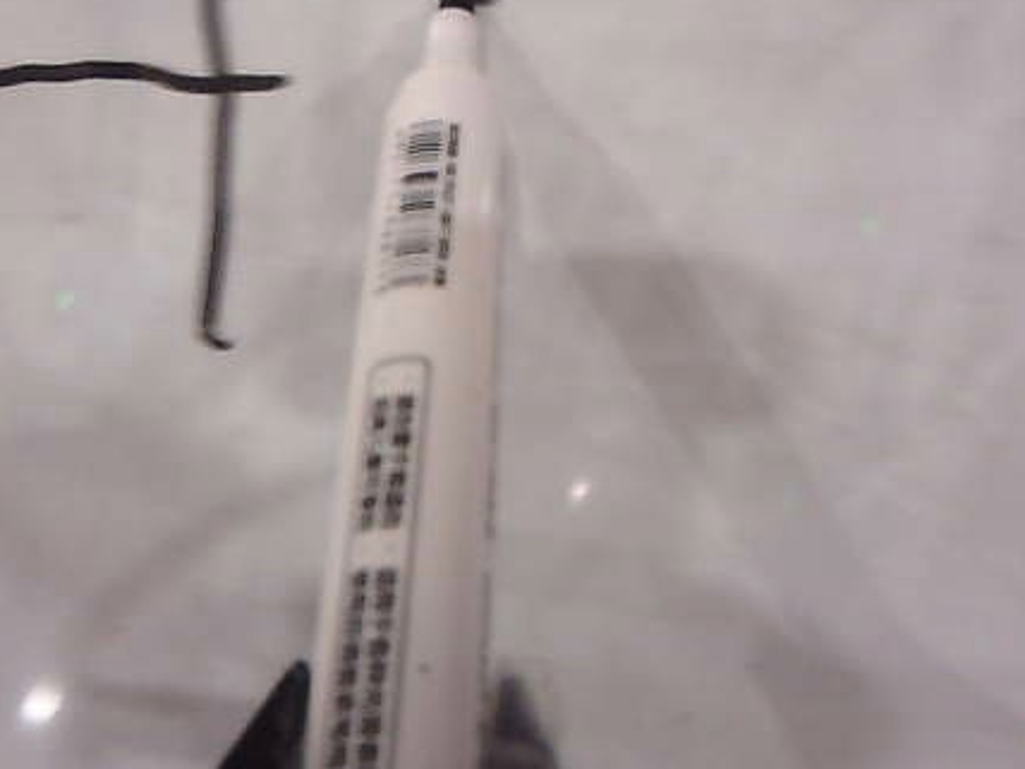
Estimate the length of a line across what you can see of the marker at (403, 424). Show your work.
Real size ≈ 1.4 cm
Endpoints: (349, 419), (494, 433)
Size in pixels = √((494 − 349)² + (433 − 419)²) = 146 px
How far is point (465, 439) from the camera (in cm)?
10.2
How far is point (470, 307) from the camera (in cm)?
11.1
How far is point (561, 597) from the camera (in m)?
0.186
